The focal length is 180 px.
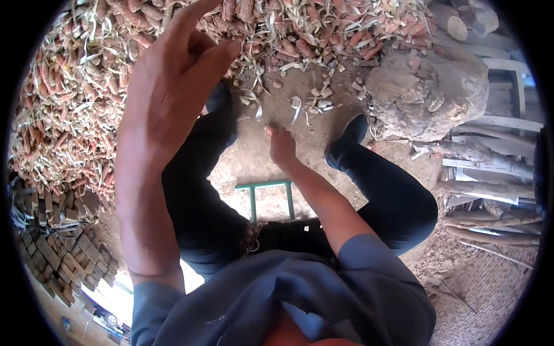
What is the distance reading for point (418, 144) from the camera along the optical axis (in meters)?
0.714

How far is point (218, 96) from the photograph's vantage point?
0.576 metres

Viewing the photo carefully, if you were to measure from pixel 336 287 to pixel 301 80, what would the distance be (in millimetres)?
660

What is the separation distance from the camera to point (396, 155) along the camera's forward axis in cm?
76.7

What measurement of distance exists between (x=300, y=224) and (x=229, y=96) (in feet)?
1.664

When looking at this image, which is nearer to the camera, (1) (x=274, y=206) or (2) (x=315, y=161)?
(2) (x=315, y=161)

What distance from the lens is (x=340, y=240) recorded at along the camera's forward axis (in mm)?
288

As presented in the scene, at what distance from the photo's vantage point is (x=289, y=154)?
0.554 meters

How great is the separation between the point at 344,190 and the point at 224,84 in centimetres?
71.7

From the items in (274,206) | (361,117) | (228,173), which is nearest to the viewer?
(361,117)

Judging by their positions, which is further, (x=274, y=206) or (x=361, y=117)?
(x=274, y=206)

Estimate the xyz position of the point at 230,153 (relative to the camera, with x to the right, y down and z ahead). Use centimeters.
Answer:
(-20.0, -8.5, 71.6)

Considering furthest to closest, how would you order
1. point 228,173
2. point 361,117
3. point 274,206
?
point 274,206 > point 228,173 > point 361,117

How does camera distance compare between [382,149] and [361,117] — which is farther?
[382,149]

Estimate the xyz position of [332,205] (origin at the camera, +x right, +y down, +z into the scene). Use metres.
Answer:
(0.116, 0.068, 0.364)

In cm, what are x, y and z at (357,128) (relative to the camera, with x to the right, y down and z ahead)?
(31.9, -18.1, 64.6)

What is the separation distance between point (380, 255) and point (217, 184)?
2.289ft

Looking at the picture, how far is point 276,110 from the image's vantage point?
66.0cm

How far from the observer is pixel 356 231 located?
0.289m

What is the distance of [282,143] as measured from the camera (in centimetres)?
56.7

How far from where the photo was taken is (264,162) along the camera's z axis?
74.1 cm

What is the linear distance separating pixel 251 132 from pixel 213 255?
1.639 feet

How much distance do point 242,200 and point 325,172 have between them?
15.75 inches
